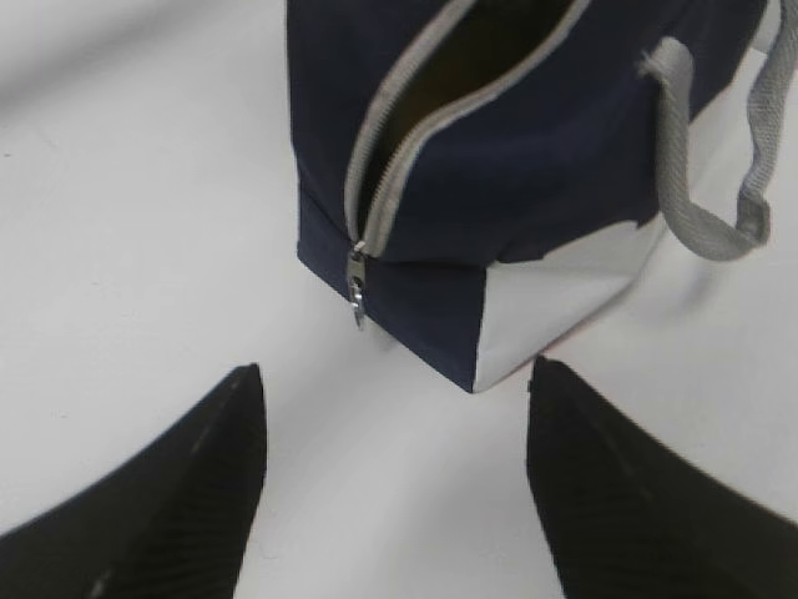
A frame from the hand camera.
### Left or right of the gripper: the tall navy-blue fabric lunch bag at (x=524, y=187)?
right

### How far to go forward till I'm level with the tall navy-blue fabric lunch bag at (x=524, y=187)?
8.8 centimeters

